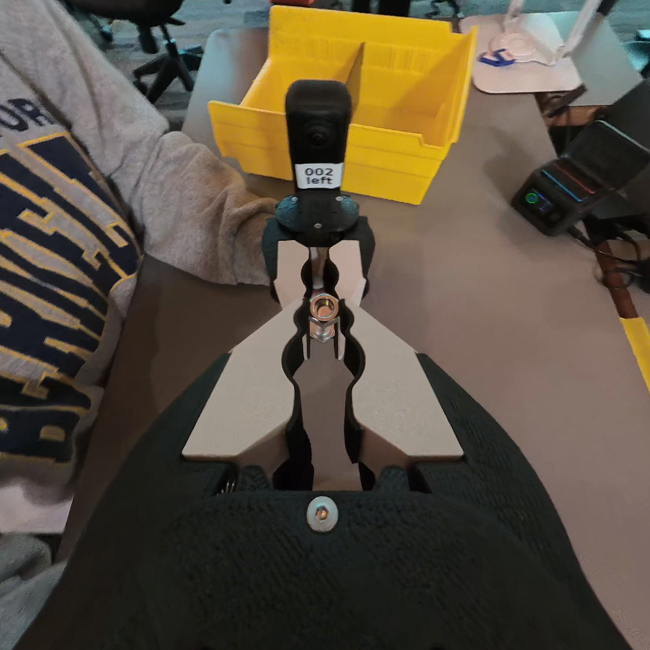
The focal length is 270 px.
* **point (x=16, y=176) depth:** 23 cm
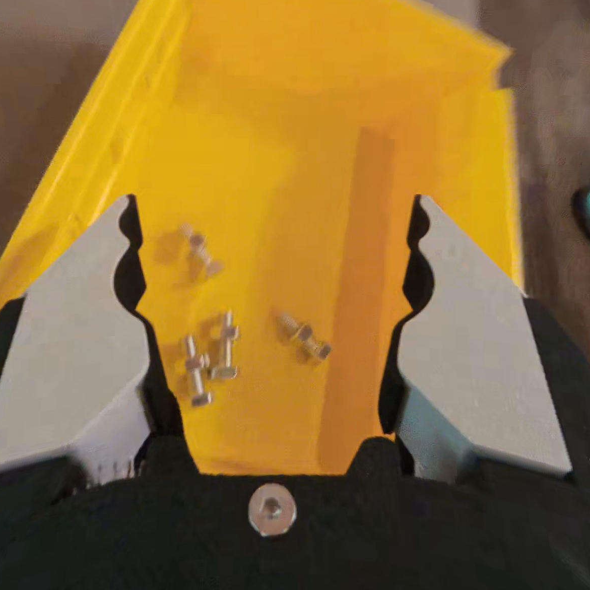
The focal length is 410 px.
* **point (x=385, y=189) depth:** 32 cm
